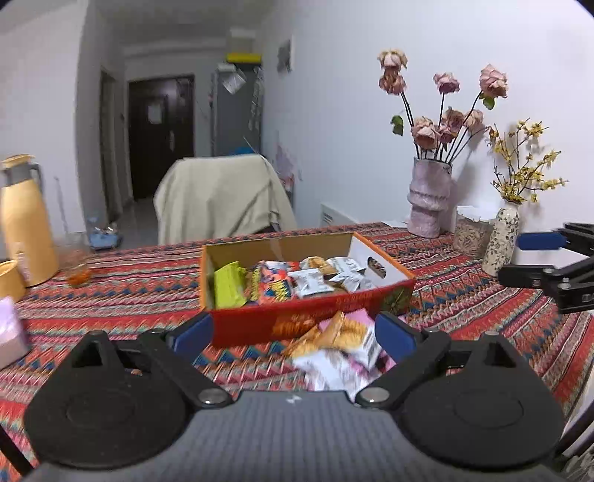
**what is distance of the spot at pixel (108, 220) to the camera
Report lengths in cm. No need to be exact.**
~301 cm

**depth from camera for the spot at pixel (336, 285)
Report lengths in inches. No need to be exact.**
~20 in

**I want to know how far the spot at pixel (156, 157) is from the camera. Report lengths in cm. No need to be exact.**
~405 cm

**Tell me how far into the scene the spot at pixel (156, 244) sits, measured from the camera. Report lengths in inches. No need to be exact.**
~100 in

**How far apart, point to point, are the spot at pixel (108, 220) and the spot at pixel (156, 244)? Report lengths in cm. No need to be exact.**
~118 cm

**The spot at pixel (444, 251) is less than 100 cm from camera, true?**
yep

